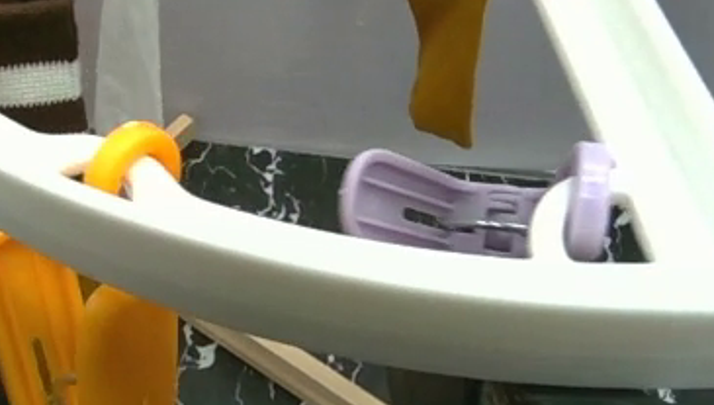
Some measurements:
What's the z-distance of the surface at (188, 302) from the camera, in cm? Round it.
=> about 9cm
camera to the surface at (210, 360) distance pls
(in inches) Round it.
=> about 23in
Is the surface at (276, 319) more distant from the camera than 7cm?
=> yes
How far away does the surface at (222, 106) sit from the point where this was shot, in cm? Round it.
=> about 68cm
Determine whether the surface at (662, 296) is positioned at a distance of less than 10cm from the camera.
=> yes
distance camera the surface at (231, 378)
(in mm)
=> about 571mm
